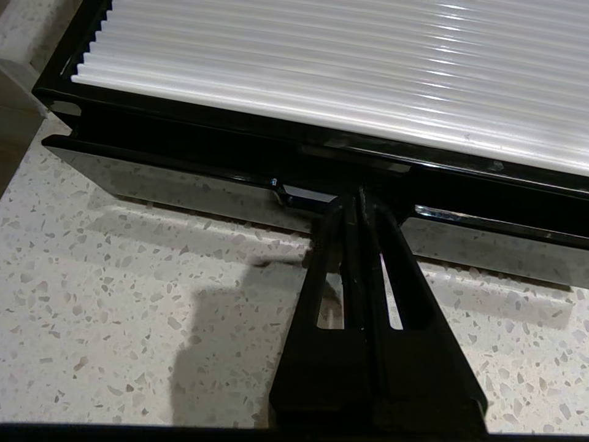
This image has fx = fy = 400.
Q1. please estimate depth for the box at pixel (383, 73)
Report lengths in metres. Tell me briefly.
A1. The estimated depth of the box at pixel (383, 73) from the camera is 0.131 metres.

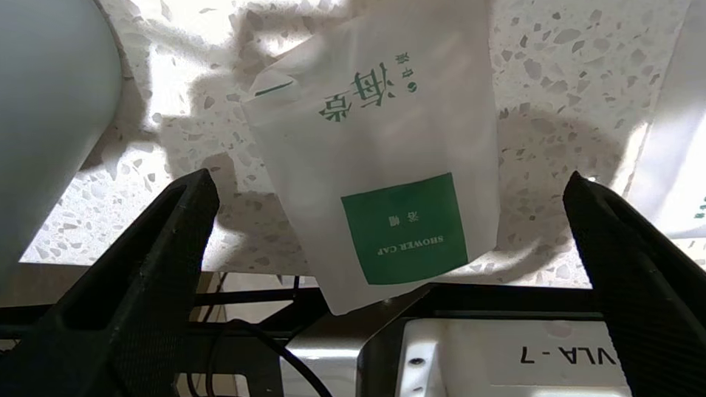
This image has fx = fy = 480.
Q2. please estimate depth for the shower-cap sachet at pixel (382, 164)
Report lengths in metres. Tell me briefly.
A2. The estimated depth of the shower-cap sachet at pixel (382, 164) from the camera is 0.122 metres.

